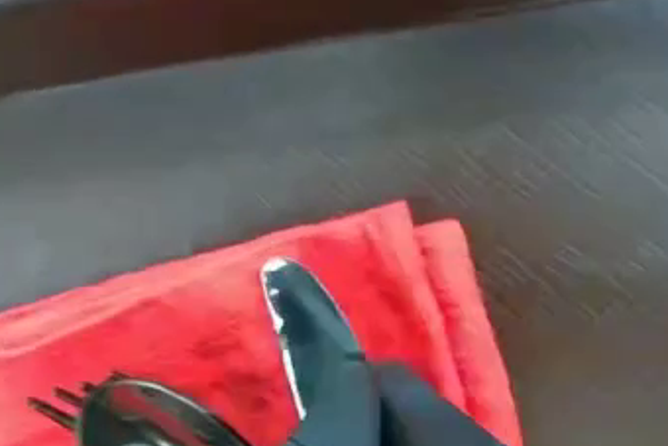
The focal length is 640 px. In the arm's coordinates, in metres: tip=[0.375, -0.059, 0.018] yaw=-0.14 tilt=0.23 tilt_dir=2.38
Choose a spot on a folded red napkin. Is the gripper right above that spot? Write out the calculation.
Folded red napkin: at (181, 327)
Going straight down, the gripper lands at: (387, 373)
Error right in the picture ≈ -0.037 m
Error up in the picture ≈ 0.010 m
Picture right, in the arm's axes = (cos(yaw), sin(yaw)) = (cos(-0.14), sin(-0.14)) = (0.990, -0.140)
Picture up, in the arm's axes = (-sin(yaw), cos(yaw)) = (0.140, 0.990)
Move = error right × picture right + error up × picture up = -0.037 × (0.990, -0.140) + 0.010 × (0.140, 0.990) = (-0.035, 0.015) m
Goal = tip + move = (0.375, -0.059) + (-0.035, 0.015) = (0.340, -0.044) m
Distance to move = √((-0.035)² + 0.015²) = 0.038 m
Lined up (within 0.02 m)? 0.038 ≥ 0.02, so no
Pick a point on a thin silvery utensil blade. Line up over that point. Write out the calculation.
Thin silvery utensil blade: at (285, 309)
Going straight down, the gripper lands at: (387, 373)
Error right in the picture ≈ -0.017 m
Error up in the picture ≈ 0.015 m
Picture right, in the arm's axes = (cos(yaw), sin(yaw)) = (cos(-0.14), sin(-0.14)) = (0.990, -0.140)
Picture up, in the arm's axes = (-sin(yaw), cos(yaw)) = (0.140, 0.990)
Move = error right × picture right + error up × picture up = -0.017 × (0.990, -0.140) + 0.015 × (0.140, 0.990) = (-0.015, 0.017) m
Goal = tip + move = (0.375, -0.059) + (-0.015, 0.017) = (0.360, -0.042) m
Distance to move = √((-0.015)² + 0.017²) = 0.023 m
Already lined up (within 0.02 m)? 0.023 ≥ 0.02, so no
